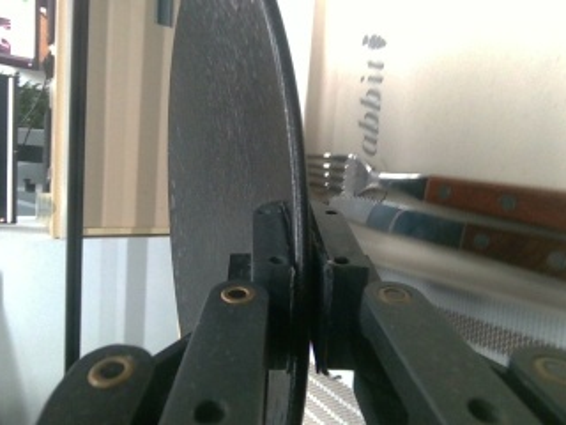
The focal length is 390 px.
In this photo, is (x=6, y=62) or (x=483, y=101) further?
(x=6, y=62)

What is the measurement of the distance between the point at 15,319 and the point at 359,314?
1438 millimetres

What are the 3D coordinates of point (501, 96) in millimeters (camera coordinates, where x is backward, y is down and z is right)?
(-169, -49, 93)

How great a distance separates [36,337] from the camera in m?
1.21

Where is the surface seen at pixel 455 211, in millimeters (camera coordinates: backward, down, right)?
(-181, 0, 79)

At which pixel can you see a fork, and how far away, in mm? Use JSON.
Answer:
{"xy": [349, 174], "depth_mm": 244}

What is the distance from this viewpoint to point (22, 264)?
1171 millimetres

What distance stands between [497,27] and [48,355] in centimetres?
148.6

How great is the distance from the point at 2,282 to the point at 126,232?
41.3 centimetres

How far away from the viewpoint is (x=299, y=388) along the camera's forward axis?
0.08 metres

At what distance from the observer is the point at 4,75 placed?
4.631ft

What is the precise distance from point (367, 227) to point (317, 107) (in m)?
0.09

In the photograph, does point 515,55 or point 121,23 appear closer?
point 515,55

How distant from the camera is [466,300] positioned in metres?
0.18

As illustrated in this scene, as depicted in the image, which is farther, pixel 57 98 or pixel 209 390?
pixel 57 98

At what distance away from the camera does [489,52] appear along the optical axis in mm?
174

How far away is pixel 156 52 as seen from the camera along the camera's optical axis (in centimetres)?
141.5

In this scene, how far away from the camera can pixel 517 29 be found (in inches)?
6.48
